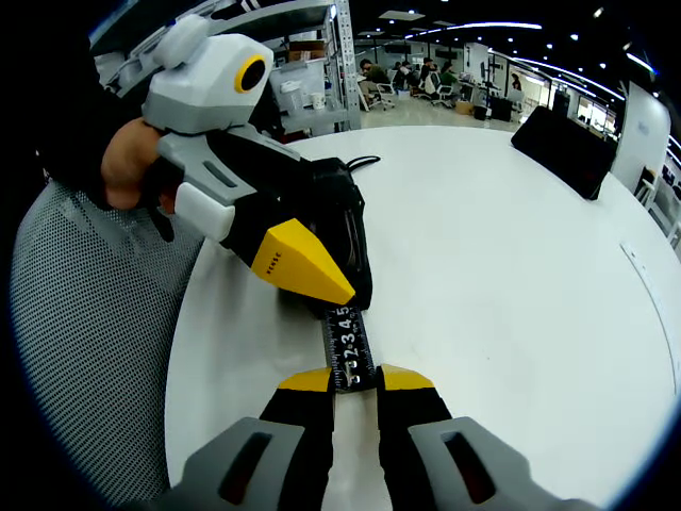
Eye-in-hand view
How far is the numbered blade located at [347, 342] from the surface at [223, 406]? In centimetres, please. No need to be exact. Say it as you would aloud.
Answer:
Ten centimetres.
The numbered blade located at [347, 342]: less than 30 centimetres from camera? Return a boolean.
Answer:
True
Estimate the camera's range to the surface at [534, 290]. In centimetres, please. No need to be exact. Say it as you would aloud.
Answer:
Fourteen centimetres.
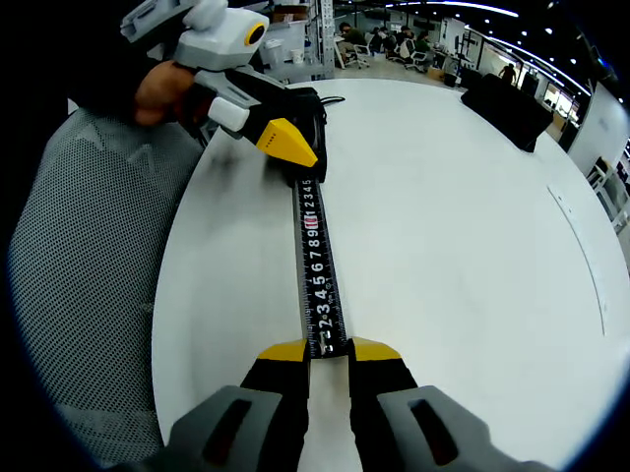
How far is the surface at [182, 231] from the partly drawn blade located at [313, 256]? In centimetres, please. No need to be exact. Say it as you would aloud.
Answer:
Fifteen centimetres.
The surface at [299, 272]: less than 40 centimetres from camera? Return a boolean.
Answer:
True
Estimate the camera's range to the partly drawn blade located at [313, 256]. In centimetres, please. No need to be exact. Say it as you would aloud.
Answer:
Fourteen centimetres.
